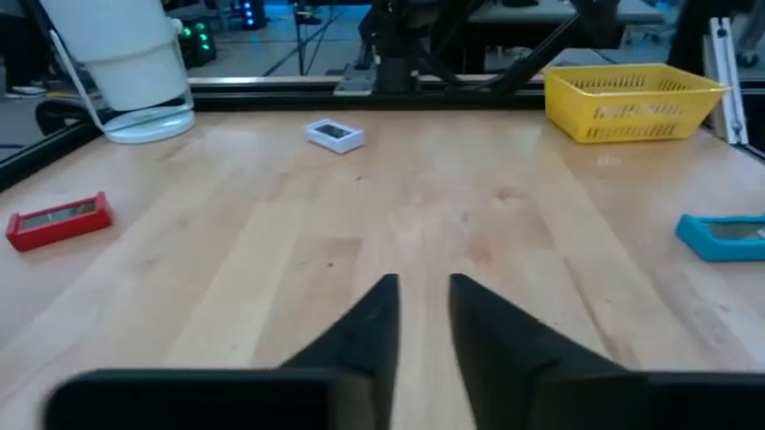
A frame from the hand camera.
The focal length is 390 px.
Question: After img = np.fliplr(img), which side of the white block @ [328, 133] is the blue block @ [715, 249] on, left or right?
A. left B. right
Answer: A. left

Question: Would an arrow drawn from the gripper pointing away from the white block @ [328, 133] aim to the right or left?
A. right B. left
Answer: A. right

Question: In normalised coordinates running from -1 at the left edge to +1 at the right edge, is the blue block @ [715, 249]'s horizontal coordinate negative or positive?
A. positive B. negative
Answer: A. positive

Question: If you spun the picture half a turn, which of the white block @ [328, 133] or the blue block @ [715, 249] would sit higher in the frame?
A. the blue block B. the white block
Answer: A. the blue block

